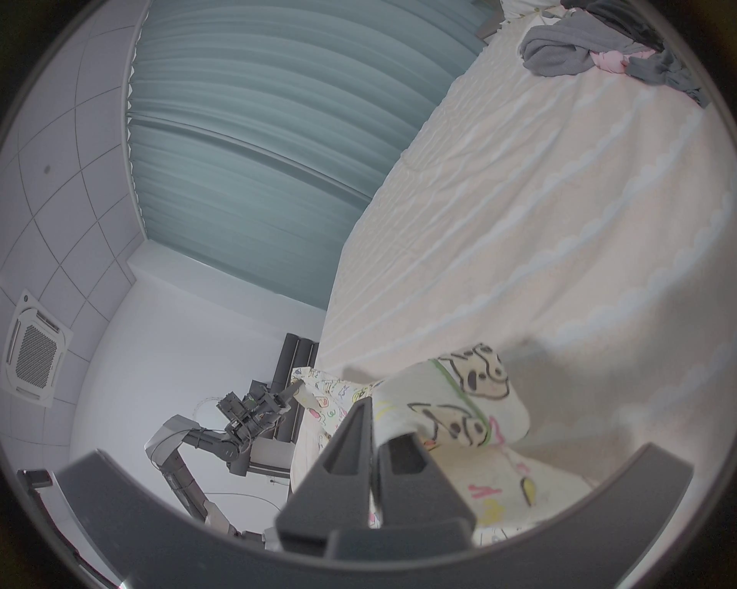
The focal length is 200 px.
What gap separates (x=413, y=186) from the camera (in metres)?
0.561

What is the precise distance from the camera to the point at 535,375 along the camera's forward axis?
0.421ft

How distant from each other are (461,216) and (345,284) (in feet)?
2.176

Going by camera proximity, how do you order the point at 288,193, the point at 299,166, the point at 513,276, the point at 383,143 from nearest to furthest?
1. the point at 513,276
2. the point at 383,143
3. the point at 299,166
4. the point at 288,193

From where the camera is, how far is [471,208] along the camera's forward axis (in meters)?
0.285

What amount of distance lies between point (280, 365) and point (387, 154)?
7.397ft

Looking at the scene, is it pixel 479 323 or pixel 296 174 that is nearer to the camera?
pixel 479 323

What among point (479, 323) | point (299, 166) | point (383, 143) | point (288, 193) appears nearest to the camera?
point (479, 323)

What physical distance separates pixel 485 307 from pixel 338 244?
172.3 centimetres

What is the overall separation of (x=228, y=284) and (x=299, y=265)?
0.988 m

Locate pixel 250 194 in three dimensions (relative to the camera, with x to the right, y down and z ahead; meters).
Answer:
(-0.987, -0.839, 1.402)

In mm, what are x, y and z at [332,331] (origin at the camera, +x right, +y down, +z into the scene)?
(-146, 152, 813)

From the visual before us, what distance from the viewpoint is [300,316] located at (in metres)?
2.453

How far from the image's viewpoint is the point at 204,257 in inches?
77.54

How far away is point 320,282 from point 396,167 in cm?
161.0

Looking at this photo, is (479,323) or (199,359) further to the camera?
(199,359)

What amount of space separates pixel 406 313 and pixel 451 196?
0.249 m

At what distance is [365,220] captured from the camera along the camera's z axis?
109.0 centimetres

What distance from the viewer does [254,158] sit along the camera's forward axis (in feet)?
3.803

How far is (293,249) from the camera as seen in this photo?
1.896 m

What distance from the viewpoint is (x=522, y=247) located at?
0.180 m

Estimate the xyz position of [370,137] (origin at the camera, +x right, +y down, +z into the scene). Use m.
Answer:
(0.018, -0.992, 1.051)

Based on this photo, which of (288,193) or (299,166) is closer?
(299,166)
